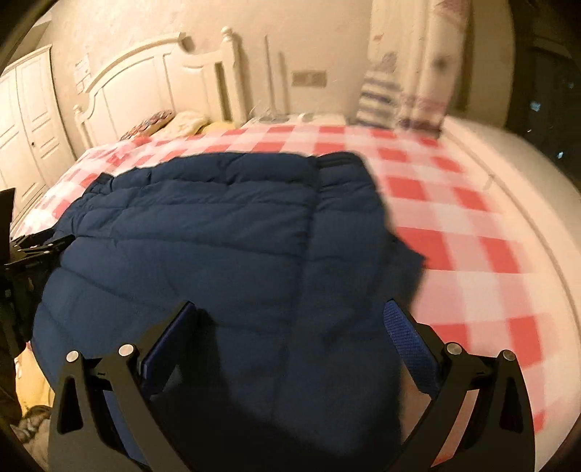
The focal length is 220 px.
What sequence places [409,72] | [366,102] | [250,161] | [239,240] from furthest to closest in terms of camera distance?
[366,102]
[409,72]
[250,161]
[239,240]

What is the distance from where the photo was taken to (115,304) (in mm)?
113

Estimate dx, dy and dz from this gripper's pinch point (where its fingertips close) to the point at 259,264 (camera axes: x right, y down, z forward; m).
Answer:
(-0.020, -0.023, 0.005)

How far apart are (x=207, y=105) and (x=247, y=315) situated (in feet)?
4.32

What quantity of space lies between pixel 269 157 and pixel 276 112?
3.467ft

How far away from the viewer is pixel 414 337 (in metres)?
0.07

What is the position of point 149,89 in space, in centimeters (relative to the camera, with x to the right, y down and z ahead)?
(-89.2, -95.9, 94.7)

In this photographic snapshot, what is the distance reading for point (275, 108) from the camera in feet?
3.50

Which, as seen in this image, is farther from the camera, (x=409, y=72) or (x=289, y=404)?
(x=409, y=72)

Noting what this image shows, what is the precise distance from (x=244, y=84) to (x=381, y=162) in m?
1.04

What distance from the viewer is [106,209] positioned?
0.660 ft

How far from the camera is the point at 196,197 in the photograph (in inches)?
7.14

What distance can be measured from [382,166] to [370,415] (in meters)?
0.33

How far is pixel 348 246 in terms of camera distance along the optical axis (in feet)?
0.47

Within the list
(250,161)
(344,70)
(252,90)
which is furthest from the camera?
(252,90)

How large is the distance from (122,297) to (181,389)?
79mm

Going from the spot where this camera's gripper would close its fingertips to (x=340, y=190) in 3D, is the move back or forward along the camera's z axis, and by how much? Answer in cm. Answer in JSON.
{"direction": "forward", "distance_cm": 5.8}

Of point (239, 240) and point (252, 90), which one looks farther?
point (252, 90)

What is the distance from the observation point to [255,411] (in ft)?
0.26

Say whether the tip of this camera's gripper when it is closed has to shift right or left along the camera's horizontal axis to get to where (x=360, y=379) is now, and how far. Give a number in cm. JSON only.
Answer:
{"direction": "right", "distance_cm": 3.2}

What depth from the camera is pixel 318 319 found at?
112 millimetres

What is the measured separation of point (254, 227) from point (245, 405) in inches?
4.40

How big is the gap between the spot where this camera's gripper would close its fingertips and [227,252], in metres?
0.05

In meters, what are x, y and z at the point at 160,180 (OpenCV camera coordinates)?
(-0.145, -0.068, 0.212)

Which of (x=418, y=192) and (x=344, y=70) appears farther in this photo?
(x=344, y=70)

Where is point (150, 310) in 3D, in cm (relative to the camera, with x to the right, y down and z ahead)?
(-8.6, 4.2, 11.3)

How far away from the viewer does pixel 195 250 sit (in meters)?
0.14
